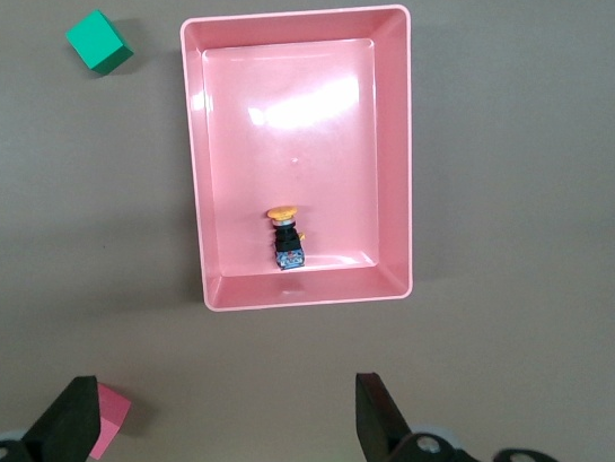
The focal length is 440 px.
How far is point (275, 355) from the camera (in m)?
0.62
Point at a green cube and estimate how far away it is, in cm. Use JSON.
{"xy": [94, 37], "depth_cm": 50.1}
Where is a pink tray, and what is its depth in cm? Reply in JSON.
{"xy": [300, 112], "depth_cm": 56.3}
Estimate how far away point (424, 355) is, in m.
0.63
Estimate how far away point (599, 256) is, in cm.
60.0
